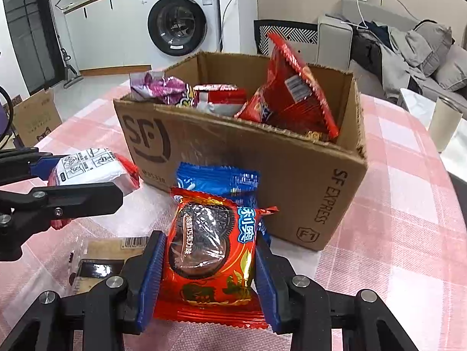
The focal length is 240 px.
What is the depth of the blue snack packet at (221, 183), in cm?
13.9
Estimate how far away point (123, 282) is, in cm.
7.6
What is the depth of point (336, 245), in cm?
19.5
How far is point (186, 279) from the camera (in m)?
0.102
